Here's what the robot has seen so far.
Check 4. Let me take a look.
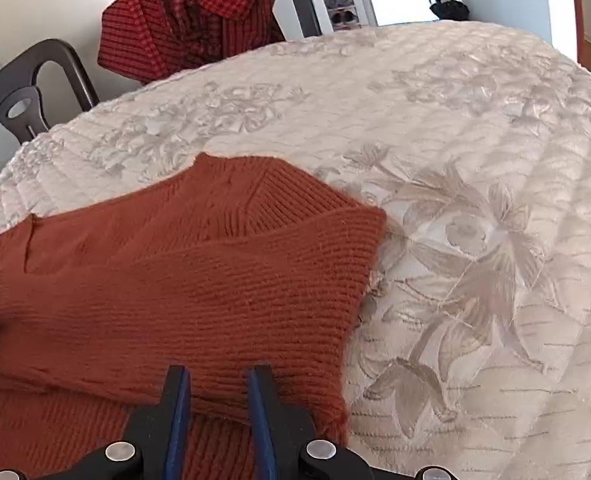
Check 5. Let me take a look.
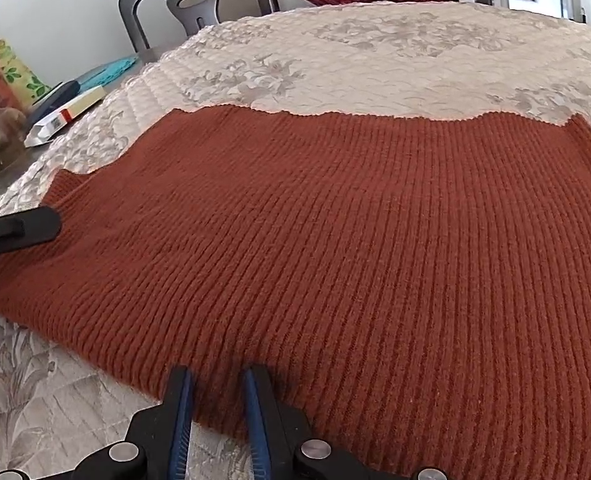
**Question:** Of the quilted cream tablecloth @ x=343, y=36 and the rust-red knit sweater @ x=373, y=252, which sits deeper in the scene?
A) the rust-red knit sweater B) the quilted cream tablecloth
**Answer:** B

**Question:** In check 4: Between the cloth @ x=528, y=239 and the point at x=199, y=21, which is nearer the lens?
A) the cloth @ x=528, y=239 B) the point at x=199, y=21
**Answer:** A

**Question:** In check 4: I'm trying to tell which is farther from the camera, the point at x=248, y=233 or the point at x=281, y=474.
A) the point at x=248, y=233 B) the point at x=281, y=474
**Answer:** A

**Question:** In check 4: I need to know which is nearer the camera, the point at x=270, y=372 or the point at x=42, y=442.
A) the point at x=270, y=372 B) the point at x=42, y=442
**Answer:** A

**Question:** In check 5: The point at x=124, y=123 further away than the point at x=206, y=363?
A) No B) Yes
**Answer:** B

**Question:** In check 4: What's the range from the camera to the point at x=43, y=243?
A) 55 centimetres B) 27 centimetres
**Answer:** B

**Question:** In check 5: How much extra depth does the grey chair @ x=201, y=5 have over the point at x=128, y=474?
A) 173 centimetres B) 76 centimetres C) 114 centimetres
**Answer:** B

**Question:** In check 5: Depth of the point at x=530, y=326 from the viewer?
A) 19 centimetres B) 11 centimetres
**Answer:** B

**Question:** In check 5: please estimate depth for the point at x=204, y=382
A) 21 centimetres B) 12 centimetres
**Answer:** B

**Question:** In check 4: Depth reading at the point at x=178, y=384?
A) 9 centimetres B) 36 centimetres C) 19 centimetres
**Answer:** A

